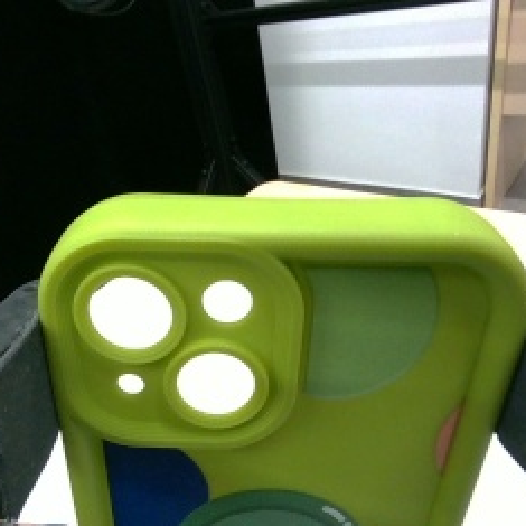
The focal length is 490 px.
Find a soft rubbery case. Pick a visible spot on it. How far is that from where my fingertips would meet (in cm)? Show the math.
Where the fingertips would meet: pixel (263, 295), depth ≈ 11.2 cm
Soft rubbery case: pixel (283, 334), depth ≈ 7.6 cm
Ahead = object depth - fingertip depth = 7.6 - 11.2 = -3.6 cm
Right of the fingertips ≈ 0.0 cm
Down from the fingertips ≈ 0.4 cm
Distance = √(ahead² + right² + down²) = √((-3.6)² + 0.0² + 0.4²) = 3.6 cm
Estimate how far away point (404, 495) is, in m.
0.09
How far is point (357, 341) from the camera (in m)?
0.08
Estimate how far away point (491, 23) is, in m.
1.20
